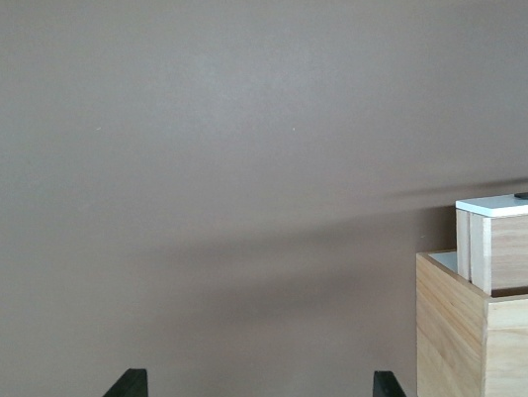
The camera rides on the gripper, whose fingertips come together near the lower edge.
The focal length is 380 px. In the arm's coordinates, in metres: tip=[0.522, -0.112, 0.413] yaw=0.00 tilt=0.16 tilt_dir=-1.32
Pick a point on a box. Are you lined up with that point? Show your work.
Box: at (507, 363)
Spot straight below the gripper: (267, 208)
Offset right in the image: about 0.260 m
Offset up in the image: about -0.144 m
Image right, in the arm's axes = (cos(yaw), sin(yaw)) = (cos(0.00), sin(0.00)) = (1.000, 0.000)
Image up, in the arm's axes = (-sin(yaw), cos(yaw)) = (0.000, 1.000)
Move = offset right * image right + offset up * image up = 0.260 * (1.000, 0.000) + (-0.144) * (0.000, 1.000) = (0.260, -0.144) m
Goal = tip + move = (0.522, -0.112) + (0.260, -0.144) = (0.782, -0.256) m
Length of the move = sqrt(0.260^2 + (-0.144)^2) = 0.297 m
Lined up (within 0.02 m)? 0.297 >= 0.02, so no
